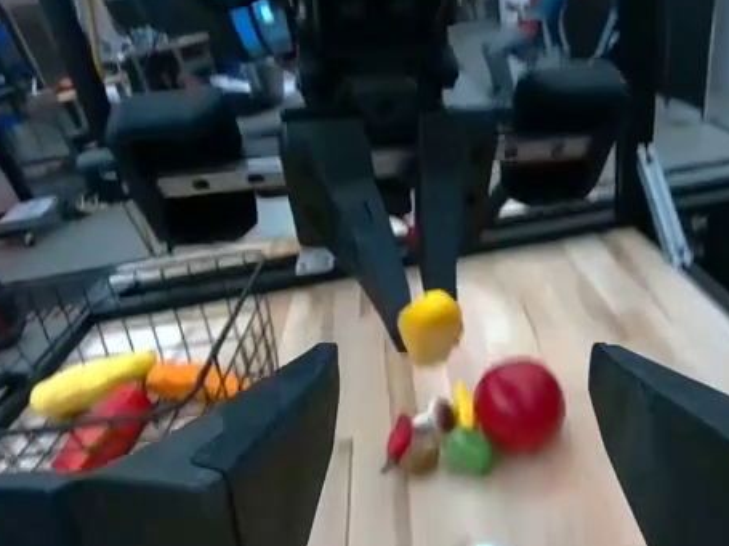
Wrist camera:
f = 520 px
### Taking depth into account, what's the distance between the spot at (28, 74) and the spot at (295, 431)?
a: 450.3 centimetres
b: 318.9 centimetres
a

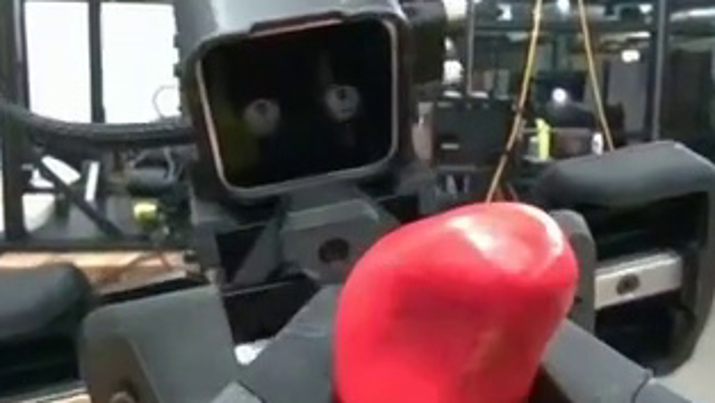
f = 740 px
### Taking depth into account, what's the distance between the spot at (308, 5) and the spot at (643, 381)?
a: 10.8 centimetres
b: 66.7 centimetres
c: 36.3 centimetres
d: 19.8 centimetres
a

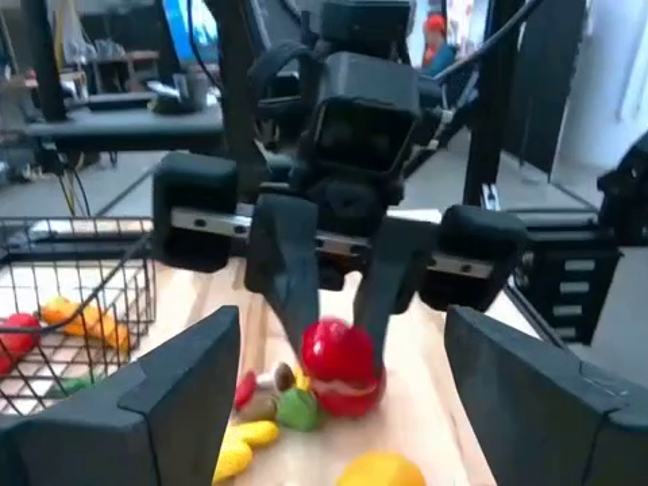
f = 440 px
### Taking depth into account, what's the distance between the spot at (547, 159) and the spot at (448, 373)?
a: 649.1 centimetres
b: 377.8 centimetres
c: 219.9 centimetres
b

